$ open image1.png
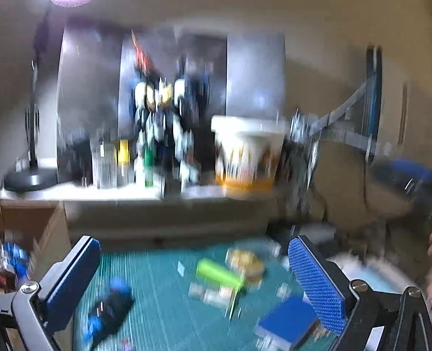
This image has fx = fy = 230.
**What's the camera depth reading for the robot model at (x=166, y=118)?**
44.5 cm

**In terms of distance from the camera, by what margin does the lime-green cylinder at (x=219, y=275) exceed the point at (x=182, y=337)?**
12.9 cm

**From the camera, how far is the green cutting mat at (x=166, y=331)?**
27.4 cm

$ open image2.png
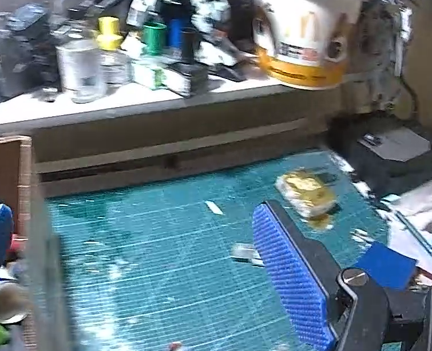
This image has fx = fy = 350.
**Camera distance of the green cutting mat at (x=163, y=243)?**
42.9 cm

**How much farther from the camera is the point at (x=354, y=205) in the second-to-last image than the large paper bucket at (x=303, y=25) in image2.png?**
56.8 cm

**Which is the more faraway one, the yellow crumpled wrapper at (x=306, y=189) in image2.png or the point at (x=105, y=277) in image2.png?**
the yellow crumpled wrapper at (x=306, y=189) in image2.png

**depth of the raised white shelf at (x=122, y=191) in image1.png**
42.3 cm

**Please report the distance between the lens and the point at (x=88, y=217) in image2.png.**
44.7 cm

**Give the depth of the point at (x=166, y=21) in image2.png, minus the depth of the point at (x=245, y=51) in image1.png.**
-13.6 cm

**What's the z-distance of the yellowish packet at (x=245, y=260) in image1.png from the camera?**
44.1 cm

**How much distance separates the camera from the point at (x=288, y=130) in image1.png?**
46.7 cm

